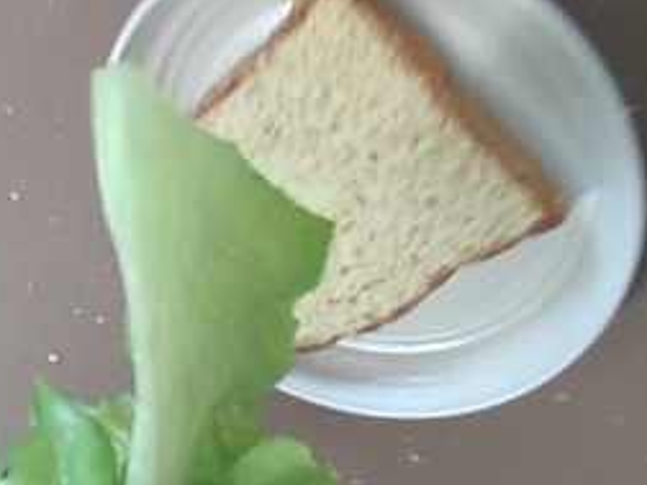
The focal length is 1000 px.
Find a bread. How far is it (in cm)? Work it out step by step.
Pixel: (347, 111)
Opposite edges: (286, 20), (438, 284)
Span in pixels = sqrt((438 - 286)**2 + (284 - 20)**2) = 305 px
Actual span ~ 11.0 cm
Depth = focal length * actual span / span in pixels = 1000 * 11.0 / 305 = 36.1 cm
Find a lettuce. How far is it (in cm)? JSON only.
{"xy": [222, 252], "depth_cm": 17.8}
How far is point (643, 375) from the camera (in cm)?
36.8
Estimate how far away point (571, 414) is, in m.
0.390
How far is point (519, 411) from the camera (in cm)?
39.9
